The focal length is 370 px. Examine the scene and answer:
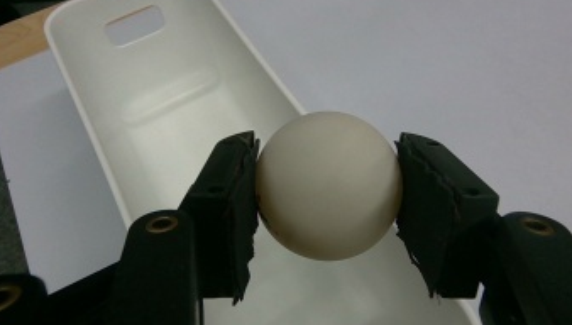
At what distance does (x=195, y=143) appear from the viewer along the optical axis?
28.4 centimetres

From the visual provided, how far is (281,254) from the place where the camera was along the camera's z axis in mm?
240

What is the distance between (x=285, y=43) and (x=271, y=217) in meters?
0.269

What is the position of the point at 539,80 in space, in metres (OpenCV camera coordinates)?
(0.210, -0.068, 0.296)

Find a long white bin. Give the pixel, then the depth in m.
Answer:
(178, 107), 0.300 m

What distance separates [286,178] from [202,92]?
0.775ft

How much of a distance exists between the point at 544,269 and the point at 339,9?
33.6 centimetres

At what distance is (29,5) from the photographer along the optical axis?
1382 mm

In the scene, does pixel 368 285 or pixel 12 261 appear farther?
pixel 12 261

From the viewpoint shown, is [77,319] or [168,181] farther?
[168,181]

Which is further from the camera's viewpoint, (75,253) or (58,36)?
(75,253)

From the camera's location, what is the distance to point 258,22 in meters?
0.347

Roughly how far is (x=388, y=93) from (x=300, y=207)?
9.22 inches

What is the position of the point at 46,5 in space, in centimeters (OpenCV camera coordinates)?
(-90.4, -59.2, 137.5)

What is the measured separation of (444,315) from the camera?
14.8 cm

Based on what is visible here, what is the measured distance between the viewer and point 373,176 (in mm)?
90

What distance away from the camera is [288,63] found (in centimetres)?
32.0

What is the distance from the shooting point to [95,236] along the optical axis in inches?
10.10

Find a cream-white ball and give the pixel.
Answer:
[329, 183]
